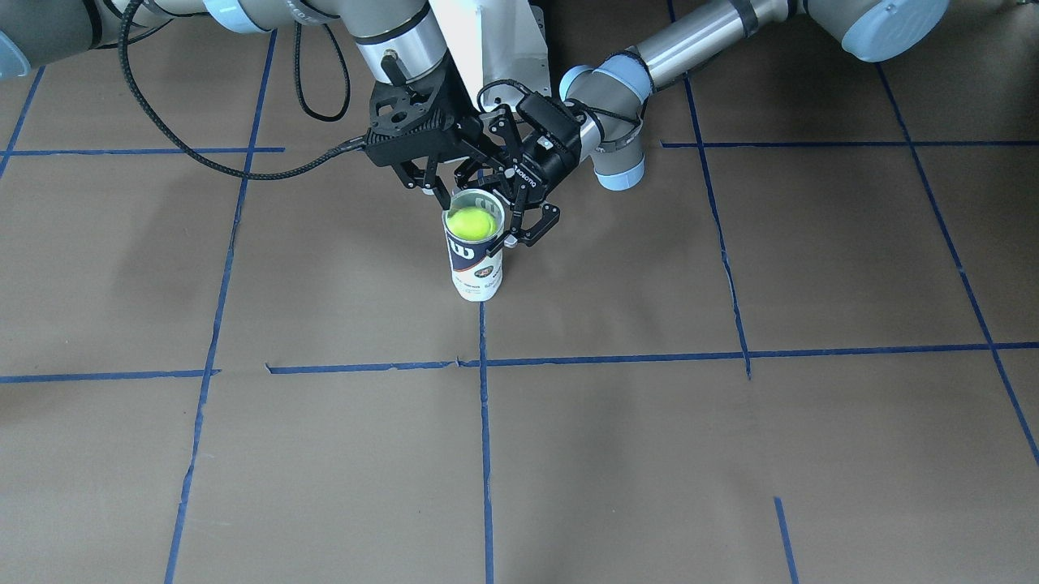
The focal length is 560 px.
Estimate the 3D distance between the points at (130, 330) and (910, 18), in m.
1.153
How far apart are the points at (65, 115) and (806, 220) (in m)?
1.298
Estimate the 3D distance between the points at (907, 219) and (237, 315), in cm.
111.8
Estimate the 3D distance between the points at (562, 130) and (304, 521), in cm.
59.8
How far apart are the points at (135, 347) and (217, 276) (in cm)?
15.0
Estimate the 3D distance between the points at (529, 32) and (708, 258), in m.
0.524
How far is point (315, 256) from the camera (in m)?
0.889
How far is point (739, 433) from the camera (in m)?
0.809
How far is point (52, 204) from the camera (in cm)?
91.0
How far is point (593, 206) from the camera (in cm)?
95.7
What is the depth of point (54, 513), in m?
0.726
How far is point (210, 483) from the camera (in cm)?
75.1
